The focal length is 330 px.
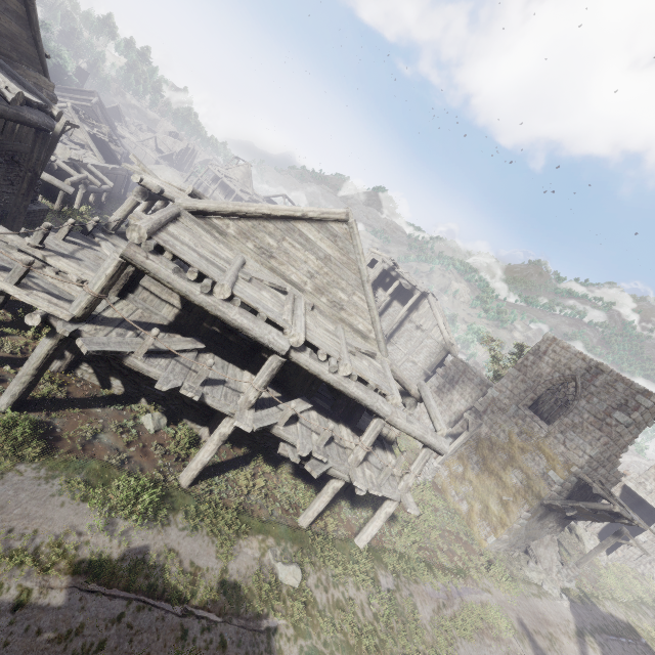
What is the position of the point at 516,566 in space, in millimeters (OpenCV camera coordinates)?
(10360, 13112, 17969)

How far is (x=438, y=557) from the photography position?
14406mm

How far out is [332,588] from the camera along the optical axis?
9.60 m

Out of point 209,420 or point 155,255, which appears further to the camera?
point 209,420

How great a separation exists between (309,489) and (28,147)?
19.0m

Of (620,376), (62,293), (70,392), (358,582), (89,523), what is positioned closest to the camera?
(89,523)

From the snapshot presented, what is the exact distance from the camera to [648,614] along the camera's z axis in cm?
2234

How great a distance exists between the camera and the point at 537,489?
54.8 feet

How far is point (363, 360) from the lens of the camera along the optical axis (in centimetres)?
1116

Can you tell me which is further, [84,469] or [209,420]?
[209,420]

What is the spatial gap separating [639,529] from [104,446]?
1699 inches

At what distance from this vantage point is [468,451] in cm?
2009

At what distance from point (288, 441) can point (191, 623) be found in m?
4.40

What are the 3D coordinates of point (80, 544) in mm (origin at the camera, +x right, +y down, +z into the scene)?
(-4935, 4342, 6539)

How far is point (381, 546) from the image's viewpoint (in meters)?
12.7

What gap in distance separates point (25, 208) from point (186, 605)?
14078 mm

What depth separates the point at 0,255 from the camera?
26.0 ft

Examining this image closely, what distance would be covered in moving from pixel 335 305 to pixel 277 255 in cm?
259

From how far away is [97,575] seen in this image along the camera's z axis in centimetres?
636

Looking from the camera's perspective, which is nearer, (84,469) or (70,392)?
(84,469)

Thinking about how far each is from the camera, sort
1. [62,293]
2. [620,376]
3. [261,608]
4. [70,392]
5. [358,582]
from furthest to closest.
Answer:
[620,376]
[358,582]
[70,392]
[62,293]
[261,608]

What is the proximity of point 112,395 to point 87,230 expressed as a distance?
5.95m

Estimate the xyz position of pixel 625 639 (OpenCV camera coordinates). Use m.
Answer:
(16.44, 17.17, 18.05)
